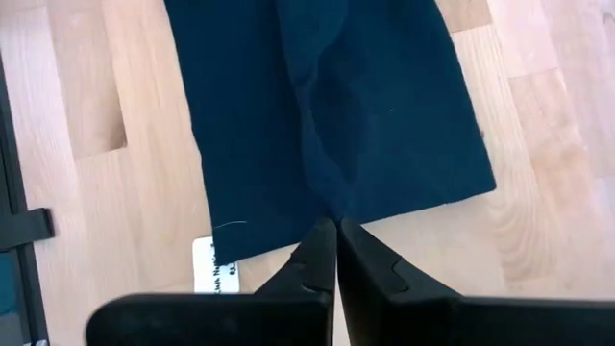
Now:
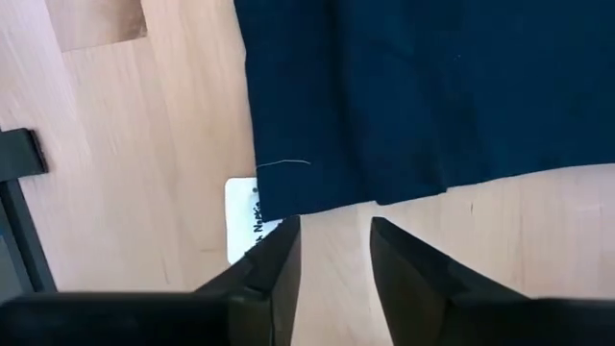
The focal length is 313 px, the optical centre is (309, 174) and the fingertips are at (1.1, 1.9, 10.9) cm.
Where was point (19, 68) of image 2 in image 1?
[46, 171]
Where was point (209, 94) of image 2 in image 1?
[167, 184]
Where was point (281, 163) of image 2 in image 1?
[229, 224]
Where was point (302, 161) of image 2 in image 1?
[243, 222]
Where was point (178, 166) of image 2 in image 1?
[148, 231]
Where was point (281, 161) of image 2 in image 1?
[228, 223]
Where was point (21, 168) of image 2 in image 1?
[36, 234]
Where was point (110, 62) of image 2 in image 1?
[103, 165]
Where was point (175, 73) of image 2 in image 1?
[144, 169]
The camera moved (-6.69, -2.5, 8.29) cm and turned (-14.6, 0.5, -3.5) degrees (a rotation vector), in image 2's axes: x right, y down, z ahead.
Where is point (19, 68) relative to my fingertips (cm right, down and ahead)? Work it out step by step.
Same point in image 1: (46, 171)
Lens distortion: small, but the point shifts too little to triangulate reliably
Estimated depth ≈ 16.2 cm
Right of the camera ≈ -15.2 cm
Down from the camera ≈ -5.5 cm
Offset = (right, down, depth) − fingertips = (-15.2, -5.5, 16.2) − (1.1, 1.9, 10.9) = (-16.3, -7.4, 5.3) cm
Between the fingers? no
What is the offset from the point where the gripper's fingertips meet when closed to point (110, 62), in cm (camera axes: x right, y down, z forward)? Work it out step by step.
Same point in image 1: (103, 165)
Lens distortion: small, but the point shifts too little to triangulate reliably
Estimated depth ≈ 16.2 cm
Right of the camera = (x − centre x) × depth ÷ focal length = (110 − 309) × 16.2 ÷ 313 = -10.3 cm
Down from the camera = (y − centre y) × depth ÷ focal length = (62 − 174) × 16.2 ÷ 313 = -5.8 cm
Offset = (right, down, depth) − fingertips = (-10.3, -5.8, 16.2) − (1.1, 1.9, 10.9) = (-11.4, -7.7, 5.3) cm
Between the fingers? no
